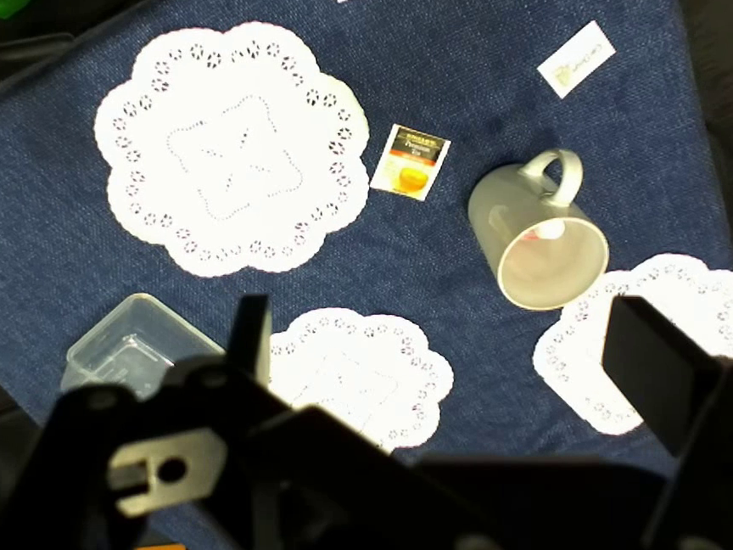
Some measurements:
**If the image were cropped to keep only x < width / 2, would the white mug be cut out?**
Yes

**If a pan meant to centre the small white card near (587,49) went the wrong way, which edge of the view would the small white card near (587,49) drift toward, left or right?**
Right

